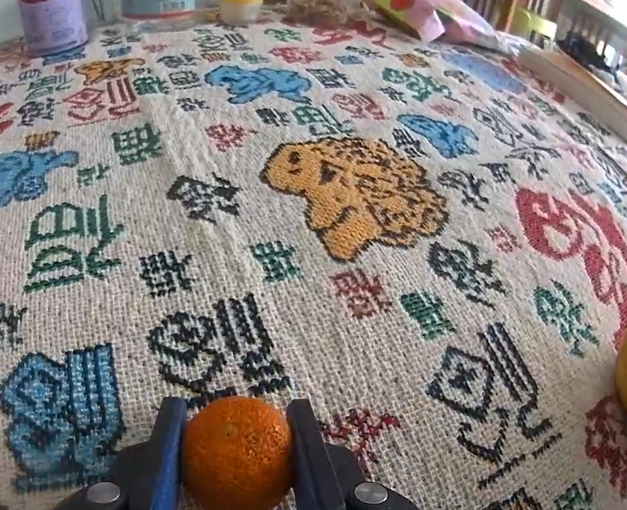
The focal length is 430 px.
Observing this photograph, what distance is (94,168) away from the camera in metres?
0.196

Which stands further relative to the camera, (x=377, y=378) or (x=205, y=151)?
(x=205, y=151)

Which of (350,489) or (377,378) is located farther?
(377,378)

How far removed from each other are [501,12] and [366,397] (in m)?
2.070

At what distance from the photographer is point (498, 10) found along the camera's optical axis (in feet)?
5.341

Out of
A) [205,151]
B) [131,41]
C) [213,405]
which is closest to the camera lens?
[213,405]

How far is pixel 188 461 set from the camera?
0.091 m

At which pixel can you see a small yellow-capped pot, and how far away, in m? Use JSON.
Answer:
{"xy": [240, 1], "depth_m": 0.379}

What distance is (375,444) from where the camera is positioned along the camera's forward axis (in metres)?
0.121

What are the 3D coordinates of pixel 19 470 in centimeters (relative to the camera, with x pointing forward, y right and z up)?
(9.2, -8.5, -6.3)

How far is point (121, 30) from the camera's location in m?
0.367

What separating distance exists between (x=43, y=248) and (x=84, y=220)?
0.023 meters

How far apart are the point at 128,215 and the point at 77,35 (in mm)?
276

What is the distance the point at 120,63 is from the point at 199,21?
128 mm

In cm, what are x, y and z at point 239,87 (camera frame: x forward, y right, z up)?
(27.6, -4.7, 11.6)

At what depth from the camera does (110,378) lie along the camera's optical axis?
12.1 centimetres

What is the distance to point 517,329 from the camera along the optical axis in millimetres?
163

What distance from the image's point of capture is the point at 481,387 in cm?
14.1
